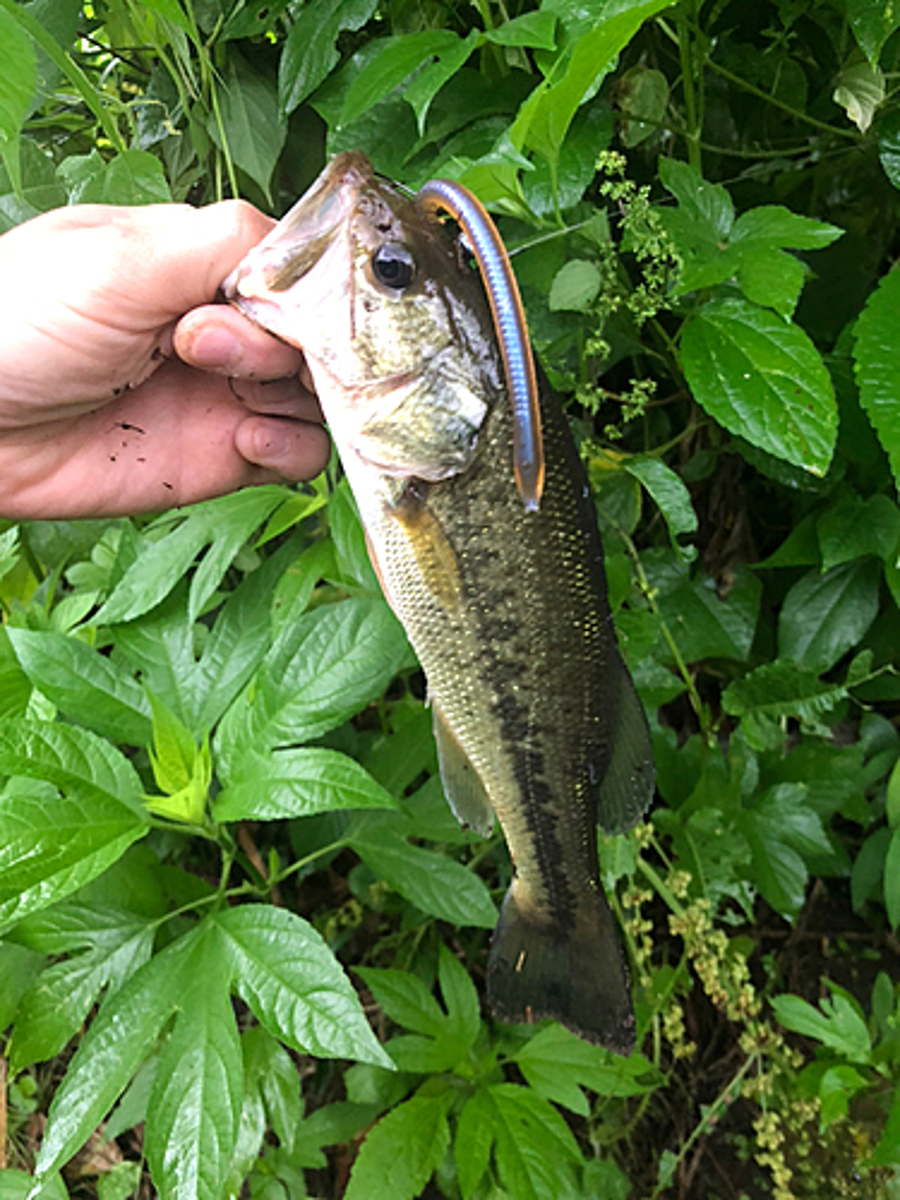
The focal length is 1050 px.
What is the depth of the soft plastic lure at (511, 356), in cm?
28.7
